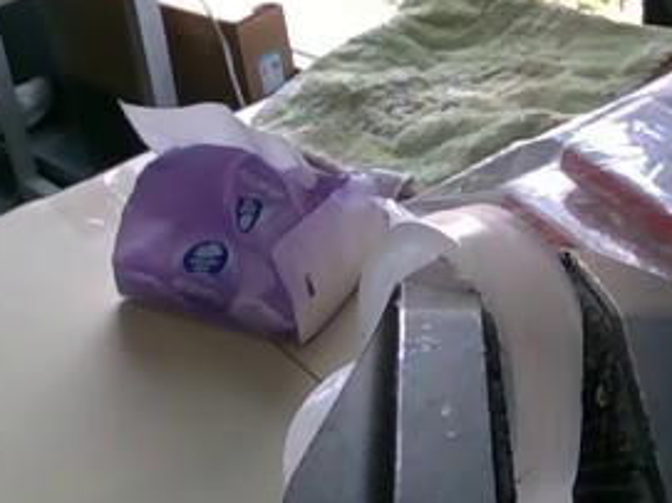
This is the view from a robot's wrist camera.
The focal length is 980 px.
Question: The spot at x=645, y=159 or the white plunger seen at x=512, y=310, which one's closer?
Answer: white plunger seen at x=512, y=310

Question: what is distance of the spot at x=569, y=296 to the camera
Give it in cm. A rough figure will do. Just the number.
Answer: 9

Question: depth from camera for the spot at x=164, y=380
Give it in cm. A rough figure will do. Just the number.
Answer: 47

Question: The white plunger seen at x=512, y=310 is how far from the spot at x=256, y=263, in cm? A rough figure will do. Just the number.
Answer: 38

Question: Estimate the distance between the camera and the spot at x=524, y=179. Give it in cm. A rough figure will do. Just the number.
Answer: 49

